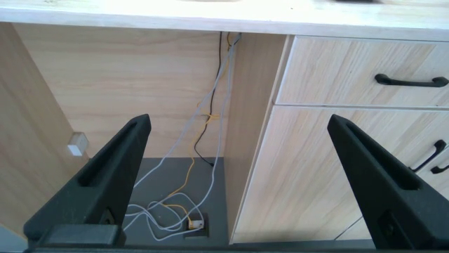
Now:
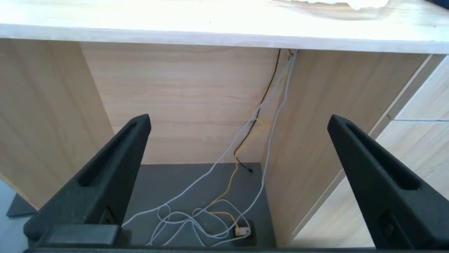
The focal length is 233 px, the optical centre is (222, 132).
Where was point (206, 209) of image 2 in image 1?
[162, 202]
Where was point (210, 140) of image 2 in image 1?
[168, 133]
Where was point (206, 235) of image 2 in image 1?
[158, 228]
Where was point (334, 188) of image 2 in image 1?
[250, 179]
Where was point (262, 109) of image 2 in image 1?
[213, 102]
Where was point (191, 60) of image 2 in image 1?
[133, 53]
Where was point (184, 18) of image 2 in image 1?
out of view
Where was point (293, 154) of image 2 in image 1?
[234, 147]
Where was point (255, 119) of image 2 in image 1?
[209, 112]
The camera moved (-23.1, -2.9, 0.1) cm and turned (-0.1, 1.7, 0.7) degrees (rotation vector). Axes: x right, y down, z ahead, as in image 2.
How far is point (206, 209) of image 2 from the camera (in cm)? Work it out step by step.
Match in image 1: (162, 202)
Lens distortion: small
Corrected for the turn = (162, 202) rotated by (0.1, -1.7, -0.7) degrees = (155, 203)
Shift in x = 155 − 206 = -51 px
Pixels from centre = 155 − 222 = -67 px
Depth = (focal length × move right − pixels from centre × move ahead) ÷ shift = (233 × (-23.1) − (-67) × 0.1) ÷ (-51) = (-5382.3 − (-6.7)) ÷ (-51) = -5375.6 ÷ (-51) = 105.4 cm
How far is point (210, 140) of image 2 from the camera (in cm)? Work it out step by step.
Match in image 1: (168, 133)
Lens distortion: small
Corrected for the turn = (168, 133) rotated by (0.1, -1.7, -0.7) degrees = (161, 133)
Shift in x = 161 − 210 = -49 px
Pixels from centre = 161 − 222 = -61 px
Depth = (focal length × move right − pixels from centre × move ahead) ÷ shift = (233 × (-23.1) − (-61) × 0.1) ÷ (-49) = (-5382.3 − (-6.1)) ÷ (-49) = -5376.2 ÷ (-49) = 109.7 cm
